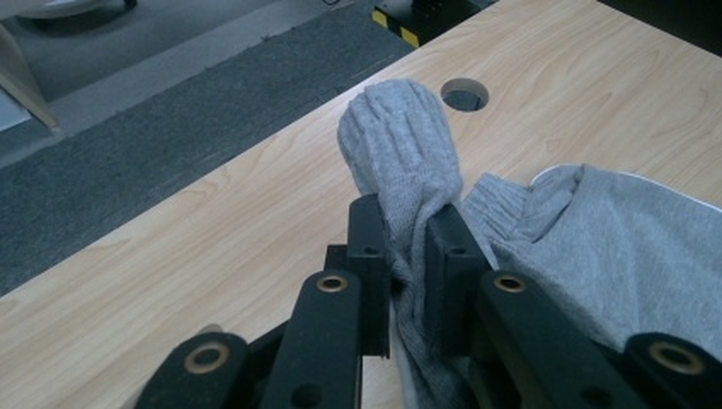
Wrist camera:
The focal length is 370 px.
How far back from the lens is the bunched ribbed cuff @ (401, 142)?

12.9 centimetres

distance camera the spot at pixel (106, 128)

116.9 centimetres

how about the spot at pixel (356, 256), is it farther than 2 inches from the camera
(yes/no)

yes

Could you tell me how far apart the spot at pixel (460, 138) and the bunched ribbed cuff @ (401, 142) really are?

23.8 centimetres

